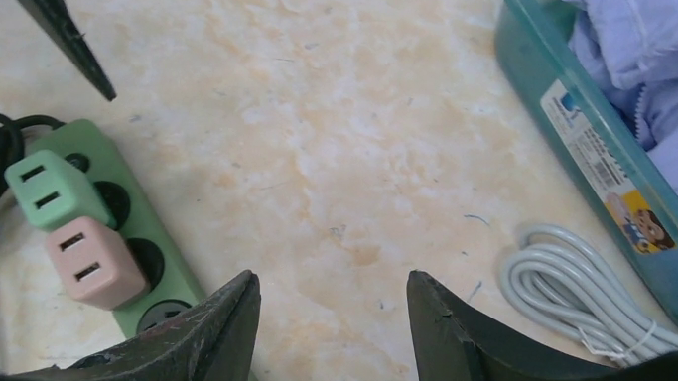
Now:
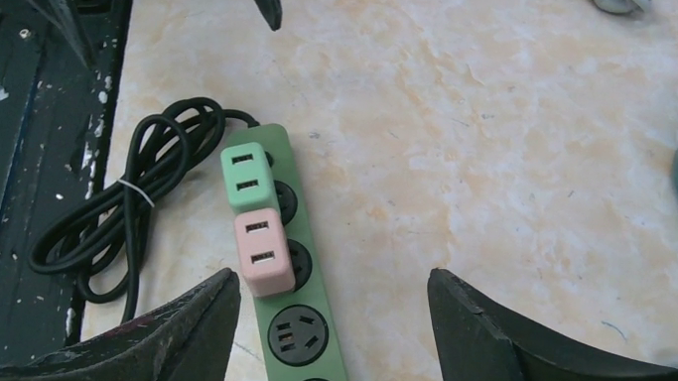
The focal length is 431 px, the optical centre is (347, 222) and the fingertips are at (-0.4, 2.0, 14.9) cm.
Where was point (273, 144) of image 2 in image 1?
[83, 143]
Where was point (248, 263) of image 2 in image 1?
[73, 283]
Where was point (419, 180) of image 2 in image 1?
[258, 132]
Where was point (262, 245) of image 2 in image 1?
[84, 259]
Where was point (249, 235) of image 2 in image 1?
[66, 253]
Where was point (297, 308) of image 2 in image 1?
[159, 305]
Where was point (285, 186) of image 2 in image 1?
[111, 184]
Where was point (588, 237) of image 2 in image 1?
[434, 139]
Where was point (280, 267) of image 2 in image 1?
[111, 275]
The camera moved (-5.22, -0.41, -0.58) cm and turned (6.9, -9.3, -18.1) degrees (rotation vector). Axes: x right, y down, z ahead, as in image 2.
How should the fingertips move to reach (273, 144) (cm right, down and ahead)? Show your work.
In image 1: (83, 143)
Lens distortion: small
Without the rotation = (83, 143) rotated by (-6.9, 9.3, 18.1) degrees = (200, 139)
Parallax in x = 200 - 273 = -73 px
Pixels from centre = 200 - 347 = -147 px
Depth = (focal length * move right - pixels from centre * move ahead) / parallax = (431 * (-5.22) - (-147) * (-0.58)) / (-73) = (-2249.82 - 85.26) / (-73) = -2335.08 / (-73) = 32.0 cm
Right of the camera = (x - centre x) * depth / focal length = (273 - 347) * 32.0 / 431 = -5.5 cm
Down from the camera = (y - centre y) * depth / focal length = (144 - 222) * 32.0 / 431 = -5.8 cm
From the fingertips = (right, down, depth) - fingertips = (-5.5, -5.8, 32.0) - (-0.4, 2.0, 14.9) = (-5.1, -7.8, 17.1) cm
If I closed now, would that point be between the fingertips? no
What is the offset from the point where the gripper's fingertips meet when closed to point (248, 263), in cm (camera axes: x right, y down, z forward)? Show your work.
In image 1: (73, 283)
Lens distortion: small
Without the rotation = (73, 283) rotated by (-6.9, 9.3, 18.1) degrees = (147, 257)
Parallax in x = 147 - 248 = -101 px
Pixels from centre = 147 - 347 = -200 px
Depth = (focal length * move right - pixels from centre * move ahead) / parallax = (431 * (-5.22) - (-200) * (-0.58)) / (-101) = (-2249.82 - 116) / (-101) = -2365.82 / (-101) = 23.4 cm
Right of the camera = (x - centre x) * depth / focal length = (248 - 347) * 23.4 / 431 = -5.4 cm
Down from the camera = (y - centre y) * depth / focal length = (263 - 222) * 23.4 / 431 = 2.2 cm
From the fingertips = (right, down, depth) - fingertips = (-5.4, 2.2, 23.4) - (-0.4, 2.0, 14.9) = (-5.0, 0.2, 8.5) cm
If I closed now, would that point be between the fingertips? no
